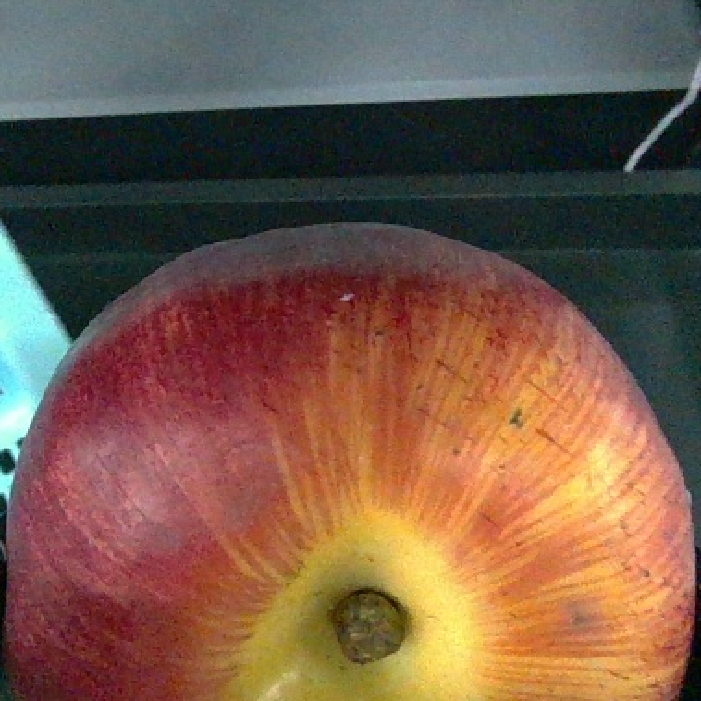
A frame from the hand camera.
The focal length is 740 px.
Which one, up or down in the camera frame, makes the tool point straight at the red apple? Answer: up
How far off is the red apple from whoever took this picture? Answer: about 62 millimeters
